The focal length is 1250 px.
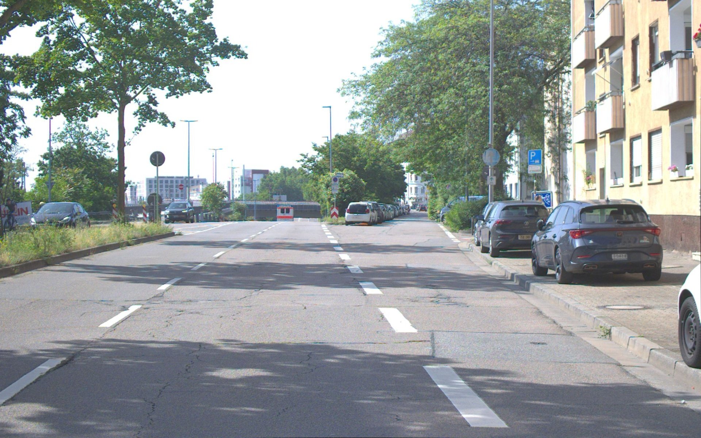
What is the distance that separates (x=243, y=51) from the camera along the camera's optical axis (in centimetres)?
4477

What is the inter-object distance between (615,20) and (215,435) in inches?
1292

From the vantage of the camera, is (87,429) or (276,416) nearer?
(87,429)

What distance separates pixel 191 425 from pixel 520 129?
50.8m

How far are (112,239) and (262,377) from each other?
24.8 m

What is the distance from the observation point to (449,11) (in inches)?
2546

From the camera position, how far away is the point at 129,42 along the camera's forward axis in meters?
43.1

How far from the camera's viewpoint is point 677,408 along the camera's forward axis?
31.1ft

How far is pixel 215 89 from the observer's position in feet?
152

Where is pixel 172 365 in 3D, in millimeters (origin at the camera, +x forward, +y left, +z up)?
(11311, 1587, -1360)

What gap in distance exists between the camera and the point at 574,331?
14920 millimetres

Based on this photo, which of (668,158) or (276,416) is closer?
(276,416)

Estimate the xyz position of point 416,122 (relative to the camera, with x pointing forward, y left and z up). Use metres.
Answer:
(61.41, -3.36, 4.48)

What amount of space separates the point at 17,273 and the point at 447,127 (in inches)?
2061

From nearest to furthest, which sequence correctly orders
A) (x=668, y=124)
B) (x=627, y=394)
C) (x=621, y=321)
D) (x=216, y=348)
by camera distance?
(x=627, y=394) → (x=216, y=348) → (x=621, y=321) → (x=668, y=124)

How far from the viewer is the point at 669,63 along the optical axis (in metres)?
33.7

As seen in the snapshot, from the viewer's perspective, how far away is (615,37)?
38796 millimetres

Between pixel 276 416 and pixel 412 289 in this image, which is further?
pixel 412 289

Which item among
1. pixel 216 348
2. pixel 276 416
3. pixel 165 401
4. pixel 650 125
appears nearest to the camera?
pixel 276 416

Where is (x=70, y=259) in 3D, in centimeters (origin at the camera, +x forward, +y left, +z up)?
(2834, 628, -101)

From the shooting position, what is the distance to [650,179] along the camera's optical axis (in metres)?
36.2

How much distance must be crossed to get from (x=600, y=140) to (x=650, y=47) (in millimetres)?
9044

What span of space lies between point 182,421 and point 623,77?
111 feet
